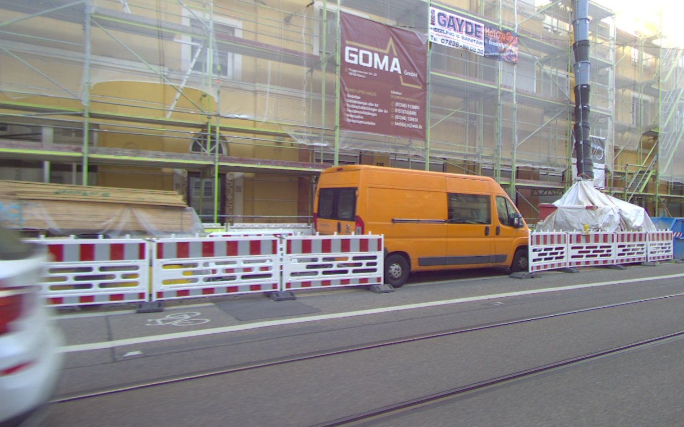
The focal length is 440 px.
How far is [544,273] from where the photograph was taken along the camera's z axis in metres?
11.1

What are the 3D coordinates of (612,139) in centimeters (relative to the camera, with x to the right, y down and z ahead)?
(1330, -351, 2173)

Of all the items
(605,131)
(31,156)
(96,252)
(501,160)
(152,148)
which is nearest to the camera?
(96,252)

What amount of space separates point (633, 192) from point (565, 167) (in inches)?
270

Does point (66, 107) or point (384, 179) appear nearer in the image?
point (384, 179)

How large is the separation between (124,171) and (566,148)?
14887 mm

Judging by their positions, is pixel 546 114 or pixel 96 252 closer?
pixel 96 252

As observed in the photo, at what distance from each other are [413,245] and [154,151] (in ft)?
19.1

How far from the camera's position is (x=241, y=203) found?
12.3 meters

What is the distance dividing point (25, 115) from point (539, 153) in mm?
15101

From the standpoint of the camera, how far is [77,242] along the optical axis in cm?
234

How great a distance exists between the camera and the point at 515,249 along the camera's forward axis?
11.2m

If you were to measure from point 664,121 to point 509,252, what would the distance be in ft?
50.0

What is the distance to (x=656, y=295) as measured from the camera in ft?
26.5

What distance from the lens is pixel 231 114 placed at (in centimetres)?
1213

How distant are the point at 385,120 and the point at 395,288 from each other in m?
5.33

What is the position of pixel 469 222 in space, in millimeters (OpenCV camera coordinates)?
(2957, 194, 10262)

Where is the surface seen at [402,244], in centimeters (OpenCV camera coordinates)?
(125, 62, 923)

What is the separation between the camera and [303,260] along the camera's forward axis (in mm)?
11053

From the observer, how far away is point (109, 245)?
243cm

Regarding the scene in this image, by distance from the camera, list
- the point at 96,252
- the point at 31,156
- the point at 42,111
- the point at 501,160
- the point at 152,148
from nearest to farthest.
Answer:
1. the point at 96,252
2. the point at 31,156
3. the point at 42,111
4. the point at 152,148
5. the point at 501,160

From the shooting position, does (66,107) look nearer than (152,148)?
Yes

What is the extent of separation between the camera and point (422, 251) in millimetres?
9515
